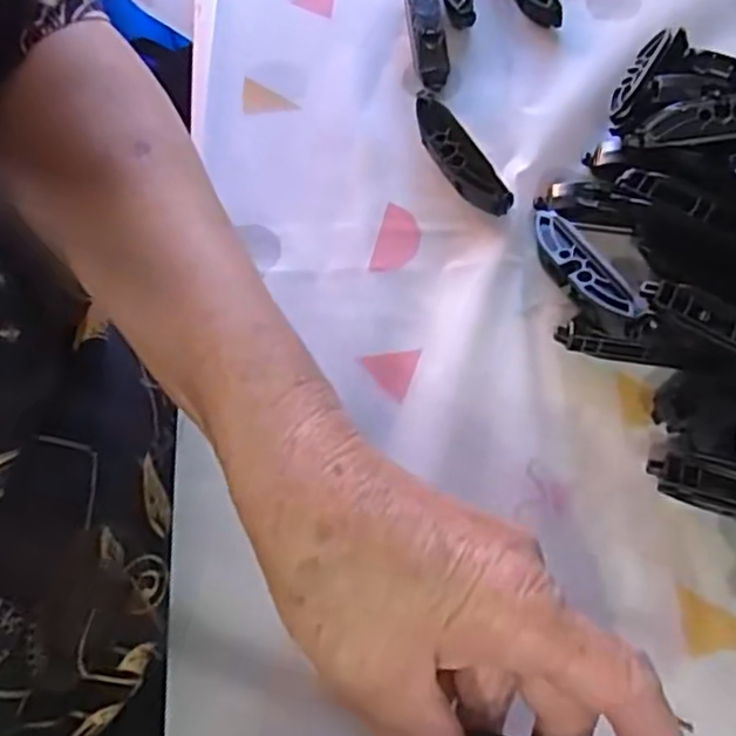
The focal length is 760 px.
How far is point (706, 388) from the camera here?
12.46 inches

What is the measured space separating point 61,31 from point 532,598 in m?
0.257

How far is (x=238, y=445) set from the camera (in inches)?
9.23

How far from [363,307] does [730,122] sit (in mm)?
191

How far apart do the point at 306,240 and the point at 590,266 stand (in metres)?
0.136

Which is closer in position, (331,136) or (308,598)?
(308,598)

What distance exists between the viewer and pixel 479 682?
0.257 m

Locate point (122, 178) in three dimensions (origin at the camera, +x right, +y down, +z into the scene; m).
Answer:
(-0.085, -0.069, 0.269)

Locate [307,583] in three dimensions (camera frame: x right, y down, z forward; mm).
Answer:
(-15, 57, 222)

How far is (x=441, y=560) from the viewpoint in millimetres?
219

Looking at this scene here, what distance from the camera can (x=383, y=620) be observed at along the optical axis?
21.9 cm

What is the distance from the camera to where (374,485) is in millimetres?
229

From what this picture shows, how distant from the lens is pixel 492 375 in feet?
1.090

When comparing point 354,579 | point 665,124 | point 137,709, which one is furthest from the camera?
point 137,709

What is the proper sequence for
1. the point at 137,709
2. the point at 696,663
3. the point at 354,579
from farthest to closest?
1. the point at 137,709
2. the point at 696,663
3. the point at 354,579

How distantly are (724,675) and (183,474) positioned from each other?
0.731 ft

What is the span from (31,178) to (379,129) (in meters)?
0.175

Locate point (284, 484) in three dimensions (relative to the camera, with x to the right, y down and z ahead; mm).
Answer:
(-22, 31, 225)

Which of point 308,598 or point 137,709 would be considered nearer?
point 308,598

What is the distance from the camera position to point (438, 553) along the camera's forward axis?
0.221m

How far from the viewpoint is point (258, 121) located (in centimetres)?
39.2

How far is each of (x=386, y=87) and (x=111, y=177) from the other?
17.9 cm

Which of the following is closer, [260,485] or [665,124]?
[260,485]
